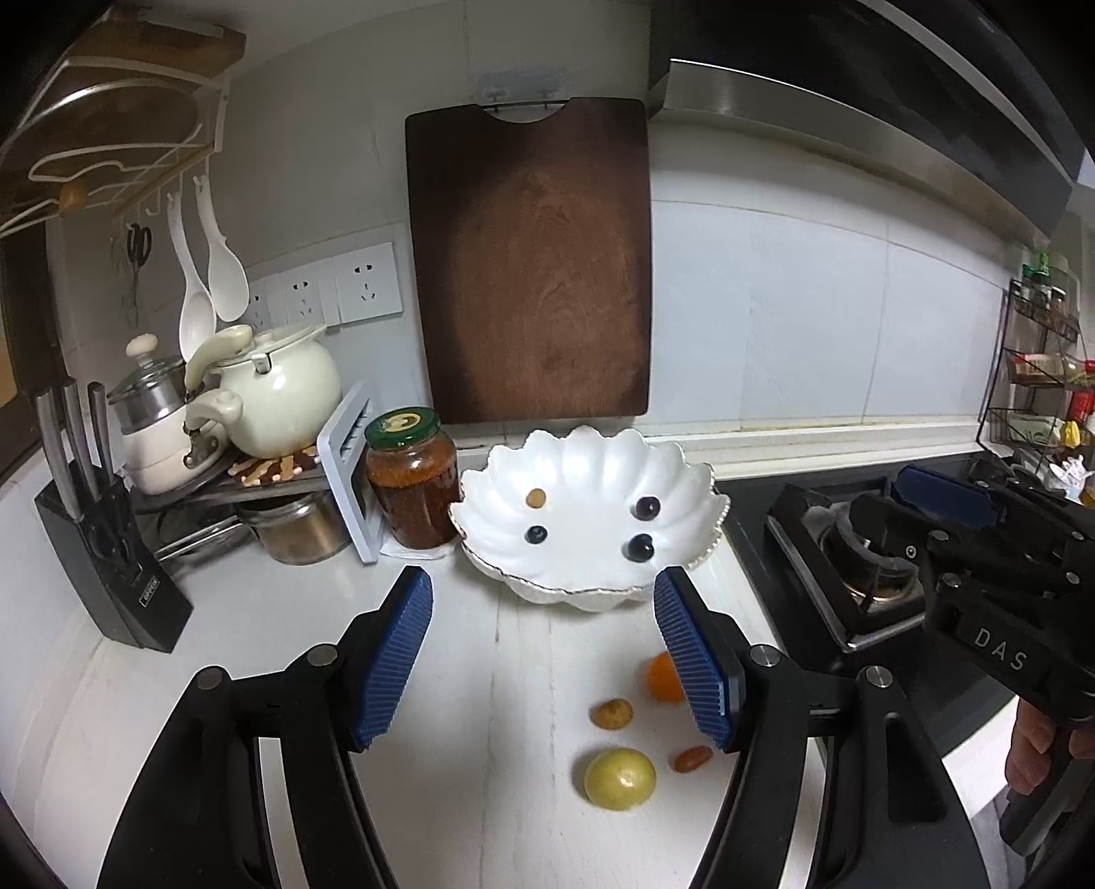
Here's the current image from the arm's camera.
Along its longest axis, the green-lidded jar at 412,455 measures 159 millimetres.
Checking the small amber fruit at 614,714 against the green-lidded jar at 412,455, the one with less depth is the small amber fruit.
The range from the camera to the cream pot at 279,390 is 373 millimetres.
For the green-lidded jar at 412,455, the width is 95 millimetres.
